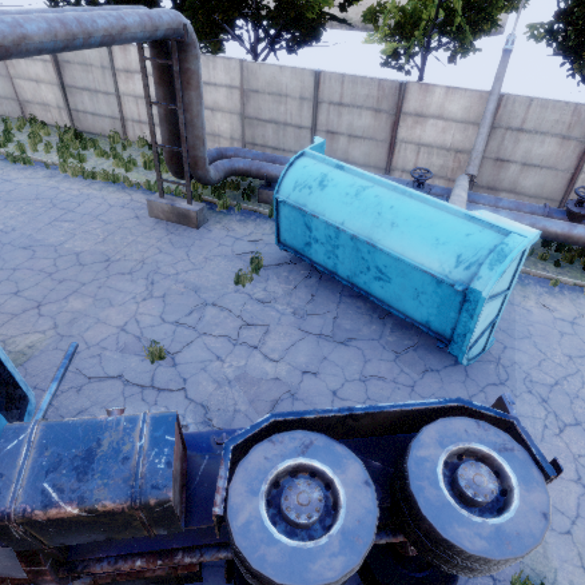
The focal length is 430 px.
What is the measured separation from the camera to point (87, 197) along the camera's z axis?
14513 mm

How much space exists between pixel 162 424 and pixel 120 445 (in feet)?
1.16

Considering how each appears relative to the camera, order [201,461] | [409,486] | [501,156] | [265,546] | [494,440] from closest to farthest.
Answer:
[265,546] → [409,486] → [494,440] → [201,461] → [501,156]

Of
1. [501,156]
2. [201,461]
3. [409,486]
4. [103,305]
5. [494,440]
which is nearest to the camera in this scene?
[409,486]

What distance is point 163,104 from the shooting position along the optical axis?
11.6 meters

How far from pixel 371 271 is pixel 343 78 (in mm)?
8527

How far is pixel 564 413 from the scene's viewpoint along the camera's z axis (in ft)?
25.8

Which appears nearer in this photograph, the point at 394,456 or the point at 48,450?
the point at 48,450

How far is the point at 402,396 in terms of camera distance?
802cm

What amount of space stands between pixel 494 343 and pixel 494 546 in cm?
681

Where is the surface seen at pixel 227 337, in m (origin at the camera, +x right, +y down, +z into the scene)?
(-1.38, 0.98, 9.14)

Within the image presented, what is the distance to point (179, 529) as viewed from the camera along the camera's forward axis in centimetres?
366

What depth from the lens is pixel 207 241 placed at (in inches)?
492

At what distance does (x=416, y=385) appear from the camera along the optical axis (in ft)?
27.1

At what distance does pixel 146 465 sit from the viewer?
10.9 ft

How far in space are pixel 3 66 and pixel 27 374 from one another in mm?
18386

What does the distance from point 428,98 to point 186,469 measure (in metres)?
13.8

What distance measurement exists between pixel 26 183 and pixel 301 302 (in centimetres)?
1134

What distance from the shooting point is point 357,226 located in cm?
901

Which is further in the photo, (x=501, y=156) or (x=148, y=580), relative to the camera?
(x=501, y=156)

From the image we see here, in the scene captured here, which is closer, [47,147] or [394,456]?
[394,456]

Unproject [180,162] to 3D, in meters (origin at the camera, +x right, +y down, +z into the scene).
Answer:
(-3.36, -3.90, 13.22)

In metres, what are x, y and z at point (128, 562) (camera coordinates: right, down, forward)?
(-1.63, 2.70, 4.12)
